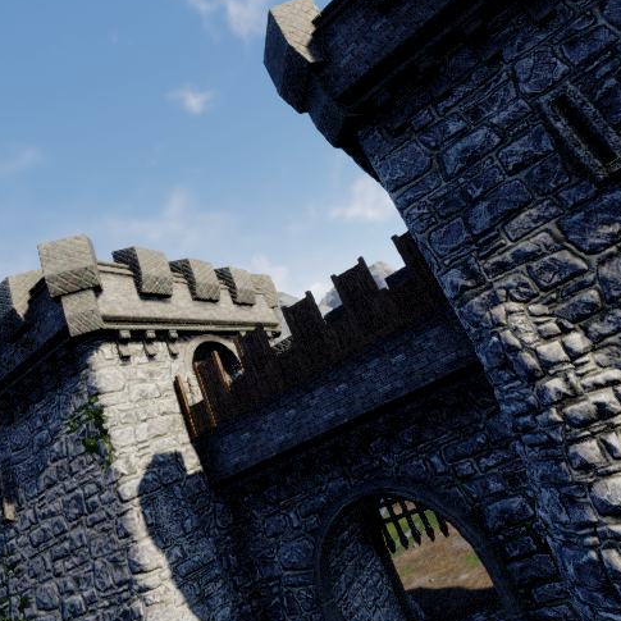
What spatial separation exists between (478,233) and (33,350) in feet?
44.8

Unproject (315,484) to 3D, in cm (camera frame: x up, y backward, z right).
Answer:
(-510, -1236, 16)

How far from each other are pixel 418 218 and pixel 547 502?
5356 millimetres

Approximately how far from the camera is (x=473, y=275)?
7.38 m

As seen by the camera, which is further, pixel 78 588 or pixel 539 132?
pixel 78 588

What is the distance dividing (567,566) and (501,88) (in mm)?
8089

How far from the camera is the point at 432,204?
7.81 metres

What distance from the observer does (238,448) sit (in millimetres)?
13346

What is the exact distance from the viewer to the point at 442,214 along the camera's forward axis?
303 inches

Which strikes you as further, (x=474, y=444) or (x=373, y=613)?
(x=373, y=613)

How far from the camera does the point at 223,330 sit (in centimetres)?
1769

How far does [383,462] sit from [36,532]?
11.3m

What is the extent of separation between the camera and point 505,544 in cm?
986

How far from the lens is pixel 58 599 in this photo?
12907mm

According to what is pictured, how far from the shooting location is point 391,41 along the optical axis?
788 centimetres

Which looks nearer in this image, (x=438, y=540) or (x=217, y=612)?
(x=217, y=612)

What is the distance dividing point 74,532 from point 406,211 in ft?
43.2

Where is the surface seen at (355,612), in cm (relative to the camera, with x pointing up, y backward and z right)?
(-909, -1283, 137)

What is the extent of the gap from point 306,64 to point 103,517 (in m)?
13.0

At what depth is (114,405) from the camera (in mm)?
12576

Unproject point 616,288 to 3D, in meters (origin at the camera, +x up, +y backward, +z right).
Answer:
(0.35, -6.29, 4.82)

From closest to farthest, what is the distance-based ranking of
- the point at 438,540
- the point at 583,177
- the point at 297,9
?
the point at 583,177 → the point at 297,9 → the point at 438,540

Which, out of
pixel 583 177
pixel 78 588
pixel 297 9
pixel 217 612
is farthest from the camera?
pixel 78 588
